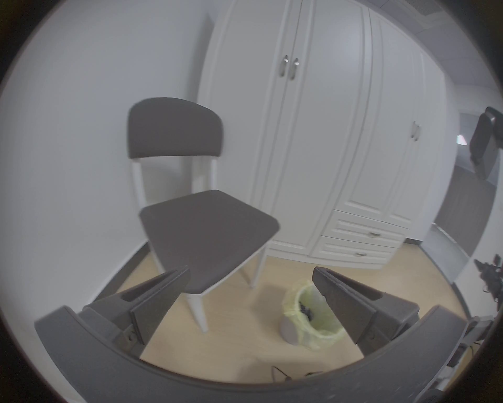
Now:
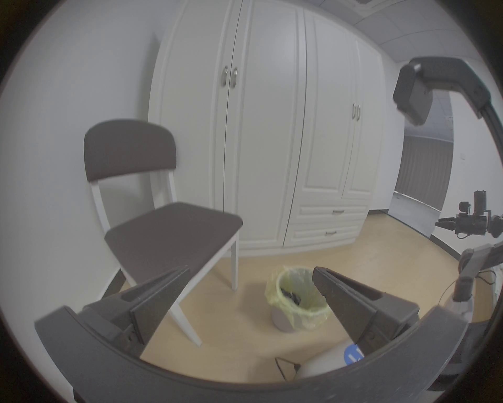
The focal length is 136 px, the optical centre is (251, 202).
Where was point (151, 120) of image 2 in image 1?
[200, 102]
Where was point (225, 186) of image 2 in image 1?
[267, 183]
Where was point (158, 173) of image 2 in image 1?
[201, 158]
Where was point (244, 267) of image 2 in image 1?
[265, 267]
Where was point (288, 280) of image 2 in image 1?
[308, 295]
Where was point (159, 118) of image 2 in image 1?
[209, 101]
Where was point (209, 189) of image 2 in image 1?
[250, 183]
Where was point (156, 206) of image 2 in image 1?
[193, 191]
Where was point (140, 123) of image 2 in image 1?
[188, 104]
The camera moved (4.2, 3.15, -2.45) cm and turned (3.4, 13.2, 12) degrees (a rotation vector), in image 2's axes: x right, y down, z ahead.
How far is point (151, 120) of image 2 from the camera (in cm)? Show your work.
Match in image 1: (200, 102)
Lens distortion: too large to triangulate
Estimated depth ≈ 50.3 cm
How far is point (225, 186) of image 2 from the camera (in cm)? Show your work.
Match in image 1: (267, 183)
Lens distortion: small
Corrected for the turn = (267, 183) rotated by (-3.4, -13.2, -12) degrees = (232, 191)
Parallax in x = 232 - 225 = 7 px, too small to triangulate
Estimated depth ≈ 68.9 cm
